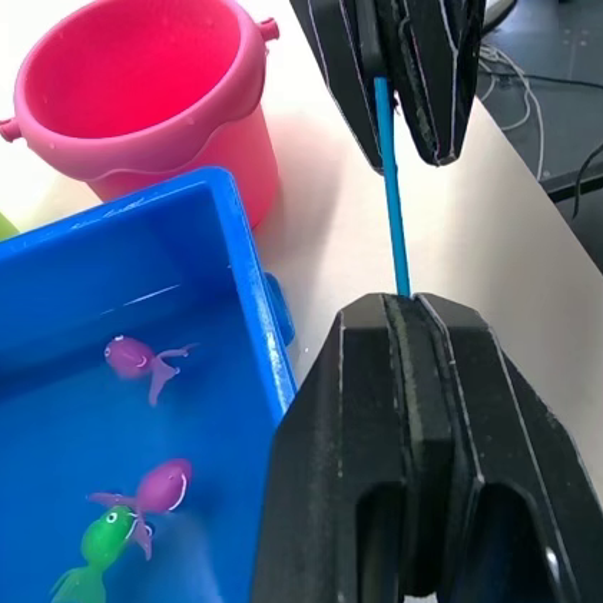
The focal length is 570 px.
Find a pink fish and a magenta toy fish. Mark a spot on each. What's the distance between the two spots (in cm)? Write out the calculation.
Pink fish: at (132, 358), depth ≈ 25.7 cm
Magenta toy fish: at (163, 486), depth ≈ 22.5 cm
Difference across the image ≈ 5.7 cm
Depth difference = 25.7 − 22.5 = 3.2 cm
Distance = √(difference across the image² + depth difference²) = √(5.7² + 3.2²) = 6.5 cm
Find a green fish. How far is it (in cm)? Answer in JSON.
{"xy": [80, 587], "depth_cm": 21.4}
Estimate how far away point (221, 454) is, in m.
0.24
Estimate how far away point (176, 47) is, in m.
0.31
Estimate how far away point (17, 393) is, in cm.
26.7
